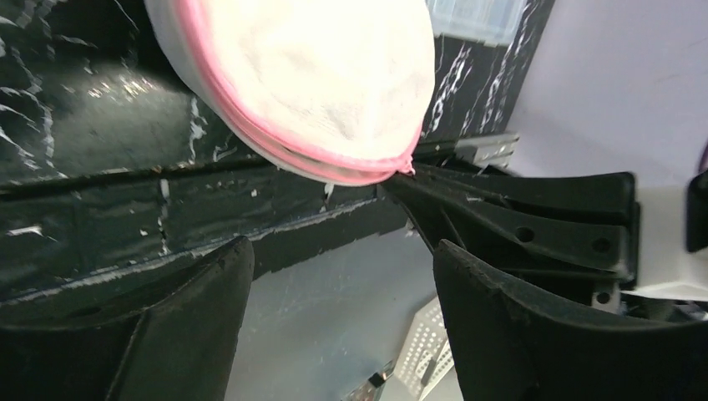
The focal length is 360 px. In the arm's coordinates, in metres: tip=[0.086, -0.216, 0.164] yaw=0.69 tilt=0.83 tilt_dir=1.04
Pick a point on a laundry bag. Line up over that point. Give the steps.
Laundry bag: at (311, 70)
Where the gripper would land: (176, 134)
Offset right in the image ≈ 0.013 m
Offset up in the image ≈ 0.063 m
Image right, in the arm's axes = (cos(yaw), sin(yaw)) = (cos(0.69), sin(0.69)) = (0.771, 0.637)
Image up, in the arm's axes = (-sin(yaw), cos(yaw)) = (-0.637, 0.771)
Move = offset right × image right + offset up × image up = 0.013 × (0.771, 0.637) + 0.063 × (-0.637, 0.771) = (-0.030, 0.057) m
New position = tip + move = (0.086, -0.216) + (-0.030, 0.057) = (0.056, -0.159) m
Distance to move = √((-0.030)² + 0.057²) = 0.064 m
Already lined up (within 0.02 m)? 0.064 ≥ 0.02, so no
